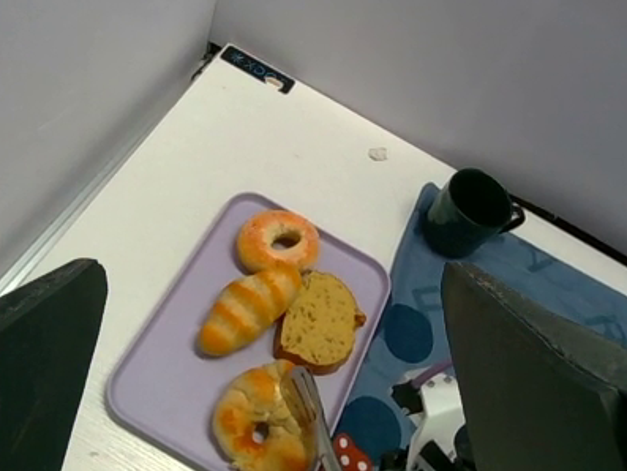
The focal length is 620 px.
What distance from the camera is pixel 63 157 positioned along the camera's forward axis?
2.110 ft

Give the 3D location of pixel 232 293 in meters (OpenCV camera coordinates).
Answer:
(-0.083, 0.059, 0.639)

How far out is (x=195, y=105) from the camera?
799 millimetres

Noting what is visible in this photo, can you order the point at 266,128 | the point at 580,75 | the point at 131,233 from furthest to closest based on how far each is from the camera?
the point at 266,128 > the point at 580,75 > the point at 131,233

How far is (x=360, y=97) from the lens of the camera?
87.2 cm

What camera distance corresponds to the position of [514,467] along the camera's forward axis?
10.4 cm

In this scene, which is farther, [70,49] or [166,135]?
[166,135]

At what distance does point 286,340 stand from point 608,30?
1.612ft

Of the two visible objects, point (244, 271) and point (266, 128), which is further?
point (266, 128)

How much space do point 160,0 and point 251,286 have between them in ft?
1.068

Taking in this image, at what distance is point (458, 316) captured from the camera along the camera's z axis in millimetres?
138

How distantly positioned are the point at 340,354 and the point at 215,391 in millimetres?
133

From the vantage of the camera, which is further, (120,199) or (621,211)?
(621,211)

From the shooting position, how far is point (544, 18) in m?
0.701

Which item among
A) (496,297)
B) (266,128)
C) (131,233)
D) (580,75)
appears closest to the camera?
(496,297)

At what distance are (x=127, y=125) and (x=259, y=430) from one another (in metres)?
0.402

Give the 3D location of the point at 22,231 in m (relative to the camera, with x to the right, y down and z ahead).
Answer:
(-0.307, -0.004, 0.643)

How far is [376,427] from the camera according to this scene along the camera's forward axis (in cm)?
65.8

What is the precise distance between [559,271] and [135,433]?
0.588 meters

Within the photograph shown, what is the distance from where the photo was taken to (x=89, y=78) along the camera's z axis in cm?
59.9

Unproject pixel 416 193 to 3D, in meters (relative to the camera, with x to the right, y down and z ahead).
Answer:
(0.138, -0.057, 0.844)

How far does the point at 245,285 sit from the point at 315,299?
8.0 cm

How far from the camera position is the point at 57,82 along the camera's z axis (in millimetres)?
548
